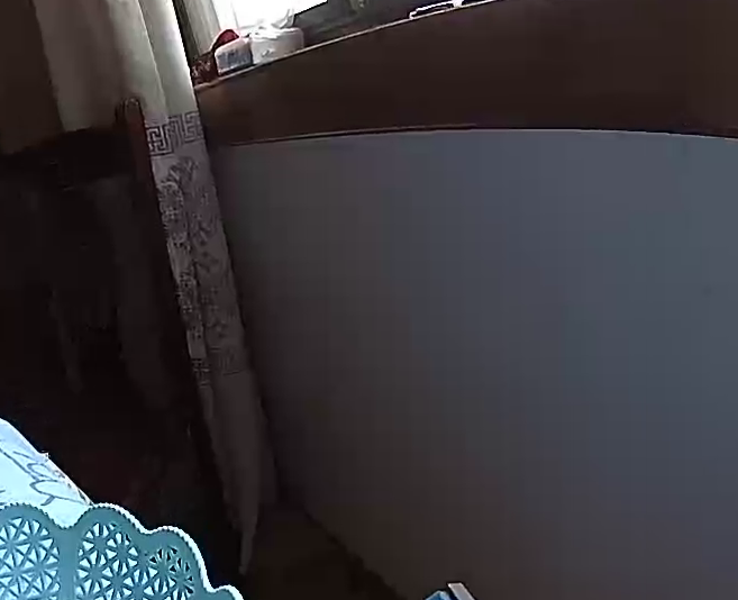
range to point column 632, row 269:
53.0 cm
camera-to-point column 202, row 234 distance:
110.7 cm
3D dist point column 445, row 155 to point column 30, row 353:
159.5 cm
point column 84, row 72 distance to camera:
110.2 cm
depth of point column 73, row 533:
23.7 cm
